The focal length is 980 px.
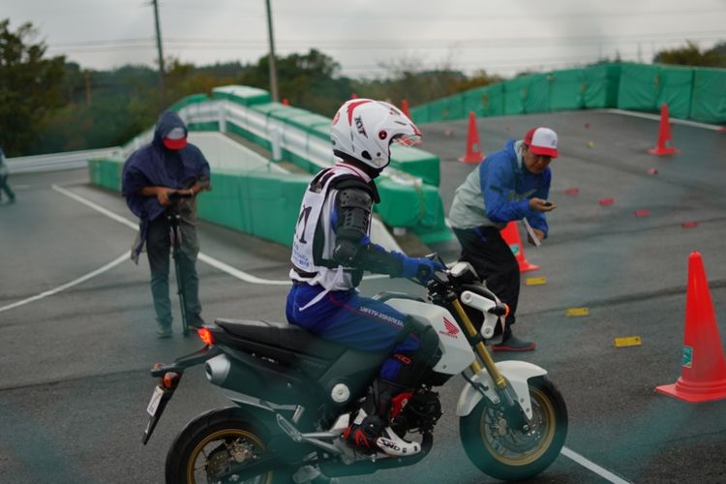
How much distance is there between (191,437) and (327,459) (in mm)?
701

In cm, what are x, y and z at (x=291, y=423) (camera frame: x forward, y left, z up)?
(484, 35, -90)

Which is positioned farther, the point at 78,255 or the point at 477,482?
the point at 78,255

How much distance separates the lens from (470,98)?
3641 cm

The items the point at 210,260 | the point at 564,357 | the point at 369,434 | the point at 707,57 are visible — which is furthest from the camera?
the point at 707,57

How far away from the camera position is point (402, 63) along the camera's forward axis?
216 feet

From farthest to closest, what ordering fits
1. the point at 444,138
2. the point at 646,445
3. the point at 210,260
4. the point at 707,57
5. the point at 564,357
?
the point at 707,57 > the point at 444,138 > the point at 210,260 > the point at 564,357 > the point at 646,445

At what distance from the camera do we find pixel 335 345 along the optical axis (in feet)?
16.0

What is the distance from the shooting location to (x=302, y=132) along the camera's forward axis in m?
17.0

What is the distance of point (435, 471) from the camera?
5457 mm

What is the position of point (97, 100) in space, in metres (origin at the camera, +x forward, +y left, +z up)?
(69.50, 18.89, 10.08)

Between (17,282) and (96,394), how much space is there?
618 cm

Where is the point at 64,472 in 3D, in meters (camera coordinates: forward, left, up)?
(5.71, 1.74, -1.35)

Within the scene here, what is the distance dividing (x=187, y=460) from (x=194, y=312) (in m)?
4.53

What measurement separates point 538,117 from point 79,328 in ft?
65.3

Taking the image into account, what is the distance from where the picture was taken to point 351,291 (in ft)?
16.2

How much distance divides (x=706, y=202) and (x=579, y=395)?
30.1ft

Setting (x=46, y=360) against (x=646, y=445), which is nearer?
(x=646, y=445)

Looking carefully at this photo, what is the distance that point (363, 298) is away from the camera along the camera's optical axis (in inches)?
194

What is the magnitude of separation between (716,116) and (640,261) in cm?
1307

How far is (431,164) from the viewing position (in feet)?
46.3

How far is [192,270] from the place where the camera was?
9094 millimetres

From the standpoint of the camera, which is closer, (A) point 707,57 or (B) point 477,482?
(B) point 477,482
